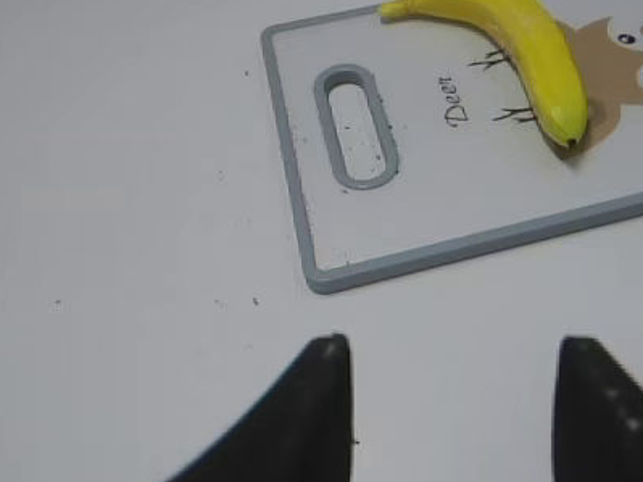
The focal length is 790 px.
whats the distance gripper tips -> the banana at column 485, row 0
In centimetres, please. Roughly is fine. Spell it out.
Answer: Forty-two centimetres
